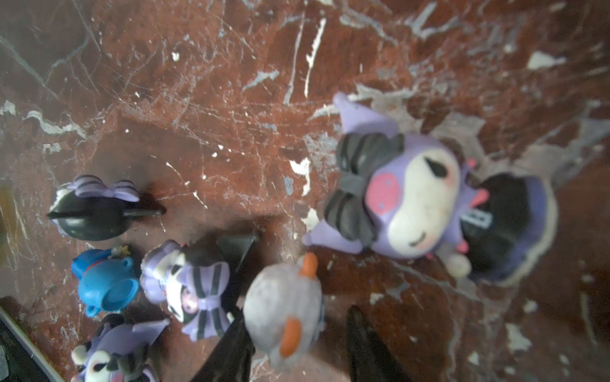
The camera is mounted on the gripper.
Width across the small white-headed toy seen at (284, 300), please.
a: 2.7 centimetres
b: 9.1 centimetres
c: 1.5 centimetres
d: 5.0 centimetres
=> a: 2.7 centimetres
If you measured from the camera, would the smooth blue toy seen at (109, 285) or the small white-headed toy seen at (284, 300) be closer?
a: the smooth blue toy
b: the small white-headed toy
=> b: the small white-headed toy
